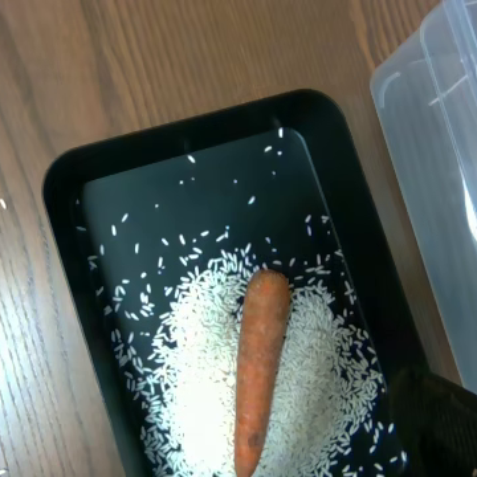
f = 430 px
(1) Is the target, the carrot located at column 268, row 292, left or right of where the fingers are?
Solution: From what I can see, right.
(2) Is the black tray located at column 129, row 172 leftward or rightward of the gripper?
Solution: My answer: left.
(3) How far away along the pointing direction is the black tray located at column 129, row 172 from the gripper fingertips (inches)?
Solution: The black tray located at column 129, row 172: 7.9 inches.
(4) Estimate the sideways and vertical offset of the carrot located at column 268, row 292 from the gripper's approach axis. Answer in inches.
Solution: It's 1.9 inches to the right and 2.8 inches down.
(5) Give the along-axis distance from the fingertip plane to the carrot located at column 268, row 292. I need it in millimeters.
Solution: 148 millimeters more.
